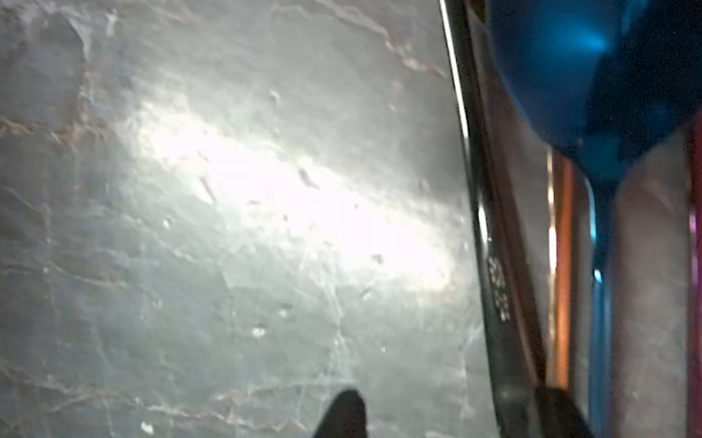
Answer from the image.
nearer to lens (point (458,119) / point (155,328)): point (458,119)
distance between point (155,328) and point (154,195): 1.3 in
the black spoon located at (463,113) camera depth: 4.5 in
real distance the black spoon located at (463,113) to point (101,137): 3.0 in
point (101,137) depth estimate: 5.4 in
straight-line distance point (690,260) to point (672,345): 0.8 in
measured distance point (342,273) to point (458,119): 1.7 in
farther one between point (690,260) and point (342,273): point (342,273)
